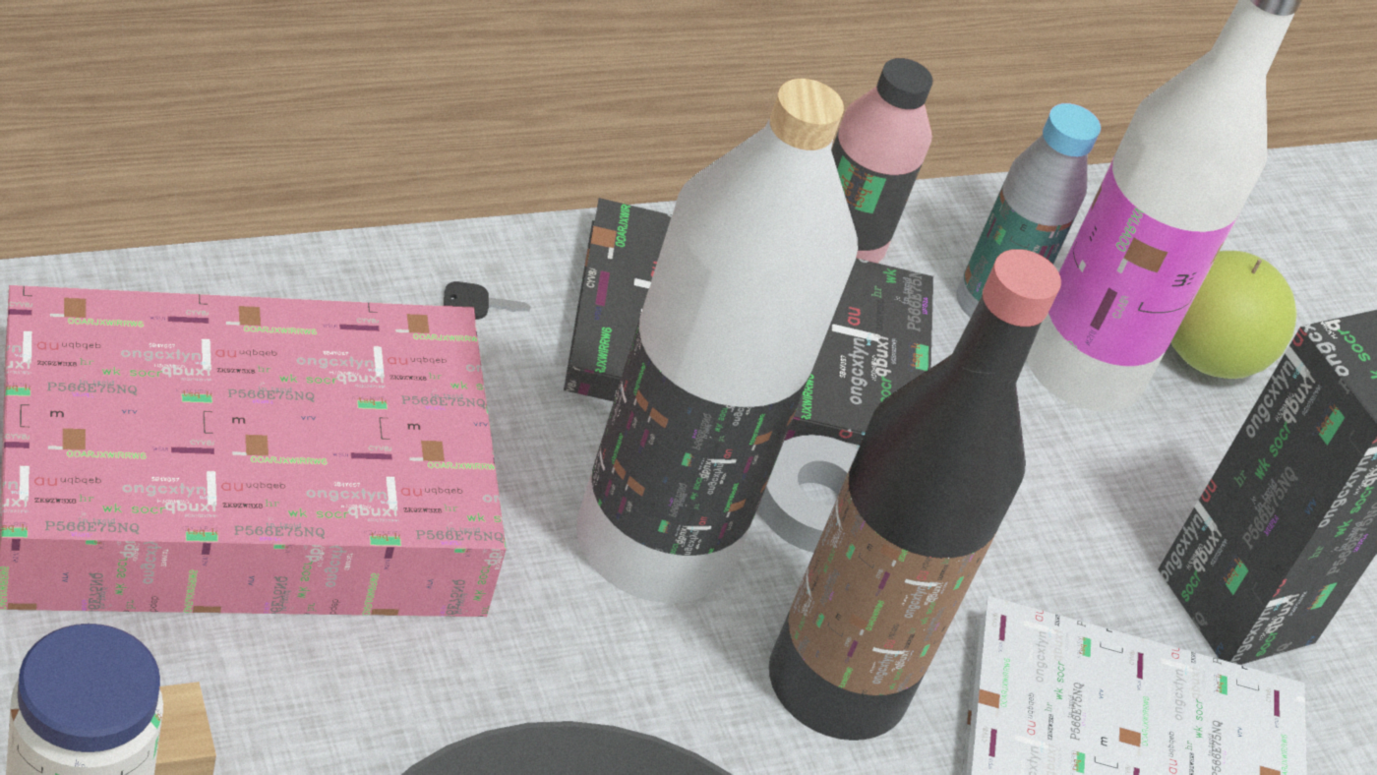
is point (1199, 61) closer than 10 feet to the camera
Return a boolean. True
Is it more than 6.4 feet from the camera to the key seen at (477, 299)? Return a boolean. False
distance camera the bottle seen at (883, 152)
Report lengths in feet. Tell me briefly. 4.8 feet, roughly.
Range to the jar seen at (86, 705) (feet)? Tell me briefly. Around 3.3 feet.
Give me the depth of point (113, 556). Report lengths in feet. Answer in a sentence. It's about 3.9 feet away.
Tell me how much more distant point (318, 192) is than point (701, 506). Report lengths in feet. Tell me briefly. 3.8 feet.
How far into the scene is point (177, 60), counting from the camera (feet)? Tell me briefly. Roughly 8.2 feet.
